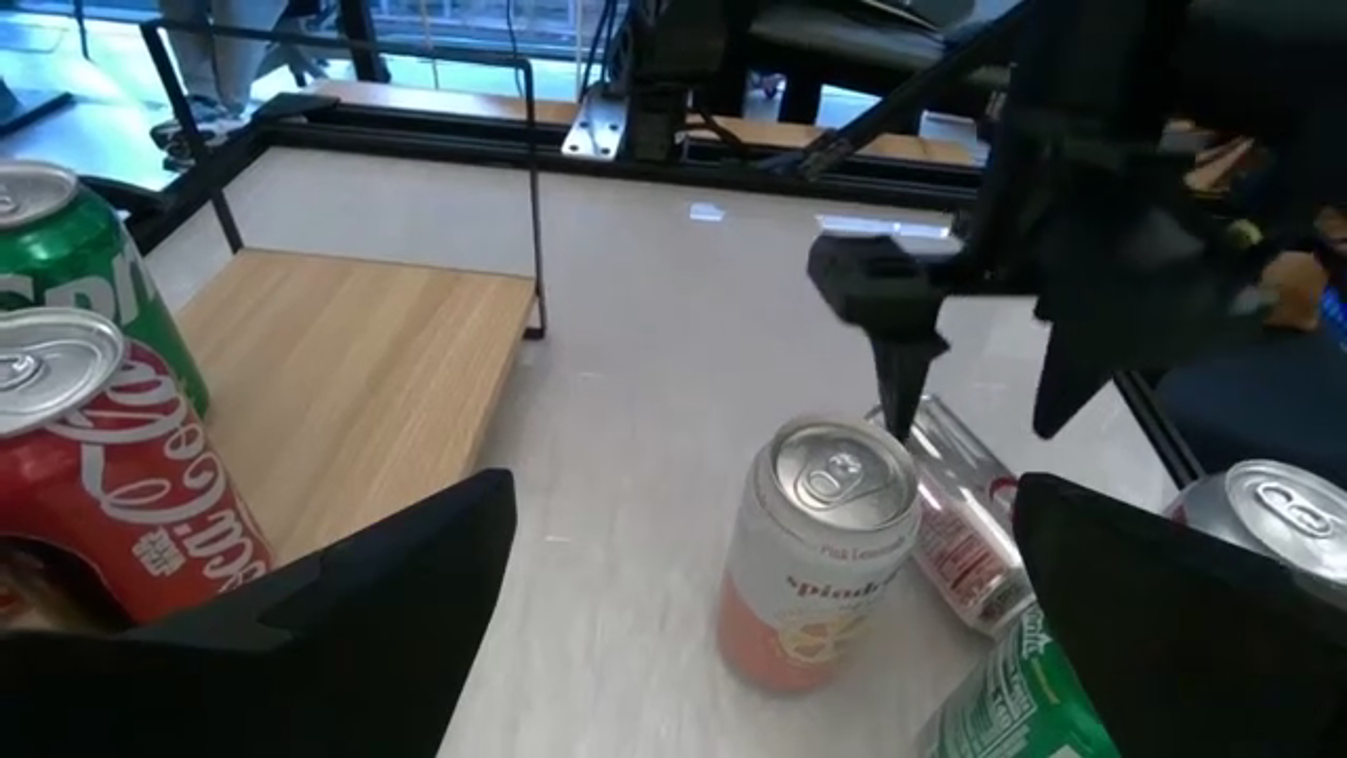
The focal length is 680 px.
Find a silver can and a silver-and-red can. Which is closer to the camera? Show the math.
Silver can: at (830, 516), depth ≈ 23.0 cm
Silver-and-red can: at (129, 529), depth ≈ 19.4 cm
Compare the depths: 19.4 < 23.0
Closer: silver-and-red can
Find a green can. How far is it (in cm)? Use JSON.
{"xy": [72, 264], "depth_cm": 24.9}
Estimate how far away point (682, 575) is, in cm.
34.1
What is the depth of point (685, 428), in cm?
41.4
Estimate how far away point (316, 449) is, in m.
0.32
